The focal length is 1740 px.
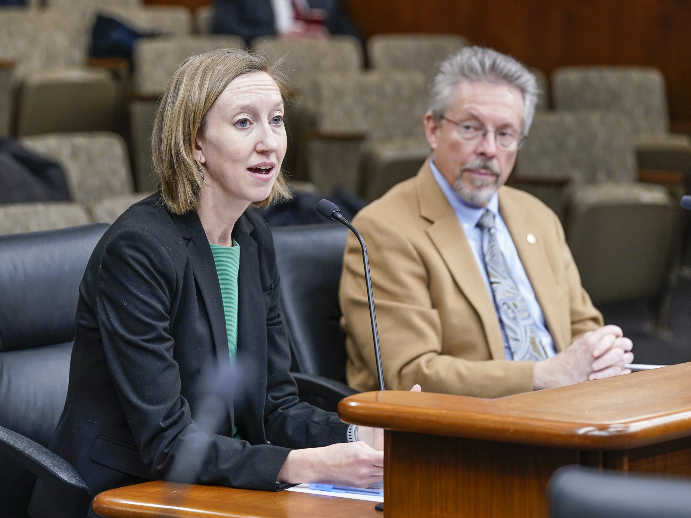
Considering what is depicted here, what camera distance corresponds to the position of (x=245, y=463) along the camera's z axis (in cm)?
217

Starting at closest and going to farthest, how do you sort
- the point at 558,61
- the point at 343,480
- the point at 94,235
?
the point at 343,480 → the point at 94,235 → the point at 558,61

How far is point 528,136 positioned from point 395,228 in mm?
4840

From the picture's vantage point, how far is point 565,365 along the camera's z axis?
10.1 ft

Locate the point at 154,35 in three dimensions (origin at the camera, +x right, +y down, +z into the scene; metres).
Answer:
(-0.95, -1.11, 8.61)

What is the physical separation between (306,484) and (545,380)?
3.45ft

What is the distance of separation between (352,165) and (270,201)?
5080 mm

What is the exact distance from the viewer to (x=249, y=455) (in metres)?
2.18

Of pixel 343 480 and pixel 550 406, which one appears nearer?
pixel 550 406

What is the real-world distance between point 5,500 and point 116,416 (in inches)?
18.2

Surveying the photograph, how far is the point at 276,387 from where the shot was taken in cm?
280

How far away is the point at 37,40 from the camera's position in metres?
8.34

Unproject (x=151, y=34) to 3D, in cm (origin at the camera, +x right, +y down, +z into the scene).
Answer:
(-96, -111, 860)

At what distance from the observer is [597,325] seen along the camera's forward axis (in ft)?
12.7

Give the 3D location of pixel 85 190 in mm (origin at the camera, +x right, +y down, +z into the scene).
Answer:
(-942, -247, 6302)

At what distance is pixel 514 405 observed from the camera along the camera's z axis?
1582 millimetres

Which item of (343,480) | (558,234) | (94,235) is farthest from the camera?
(558,234)

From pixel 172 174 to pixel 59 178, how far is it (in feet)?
10.7

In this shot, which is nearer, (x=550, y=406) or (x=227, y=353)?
(x=550, y=406)

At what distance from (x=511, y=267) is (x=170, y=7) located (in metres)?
7.36

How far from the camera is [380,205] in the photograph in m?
3.55

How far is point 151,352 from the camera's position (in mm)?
2191

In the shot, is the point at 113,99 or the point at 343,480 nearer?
the point at 343,480
